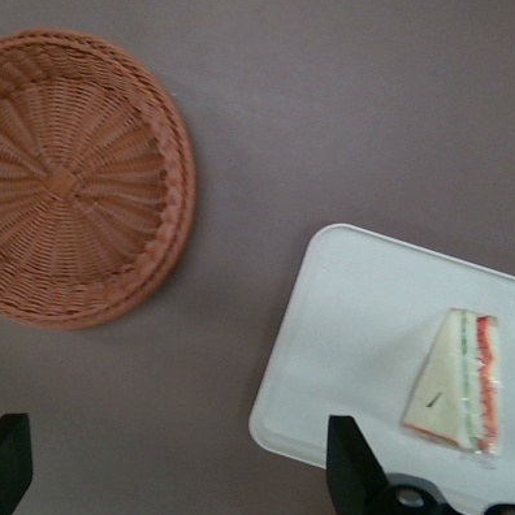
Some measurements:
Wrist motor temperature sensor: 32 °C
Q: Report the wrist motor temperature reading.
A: The wrist motor temperature is 32 °C.
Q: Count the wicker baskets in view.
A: One
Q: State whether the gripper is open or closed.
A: Open
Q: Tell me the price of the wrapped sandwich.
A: Can't tell from the photo
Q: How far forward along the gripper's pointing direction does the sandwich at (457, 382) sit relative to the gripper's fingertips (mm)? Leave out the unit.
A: 305
